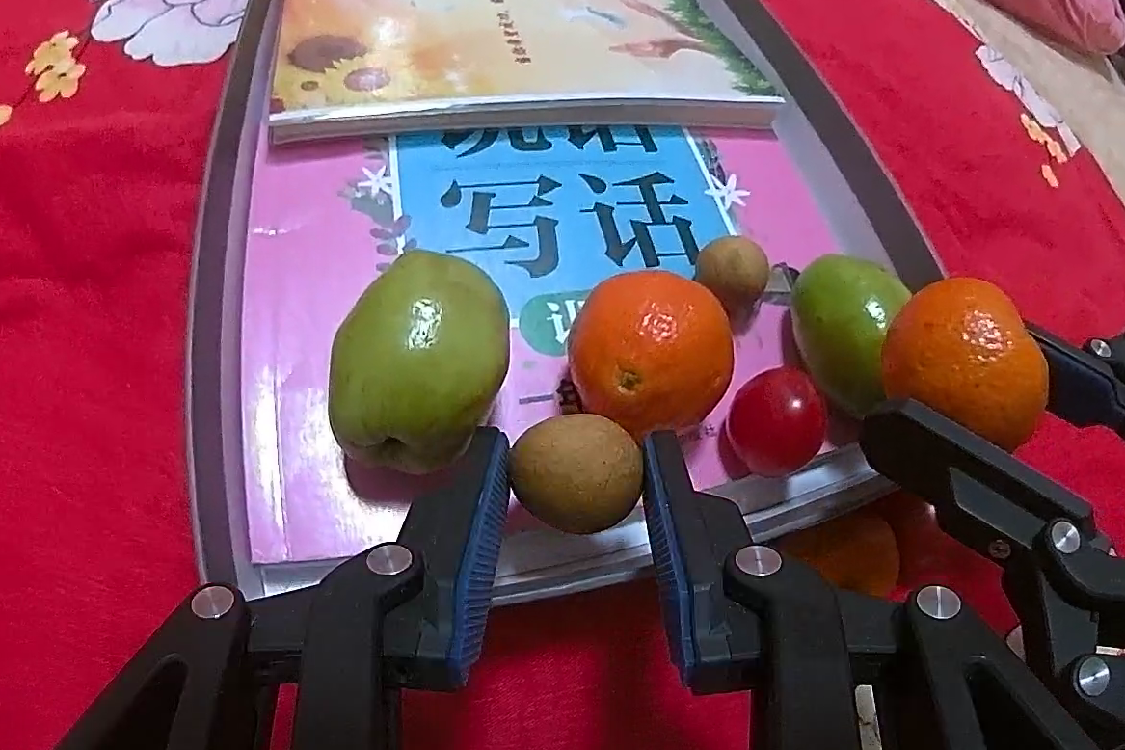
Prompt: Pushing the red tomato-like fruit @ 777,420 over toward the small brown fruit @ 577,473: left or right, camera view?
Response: left

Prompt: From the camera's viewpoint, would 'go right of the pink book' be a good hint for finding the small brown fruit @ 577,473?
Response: yes

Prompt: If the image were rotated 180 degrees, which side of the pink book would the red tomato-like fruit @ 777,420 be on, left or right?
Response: left

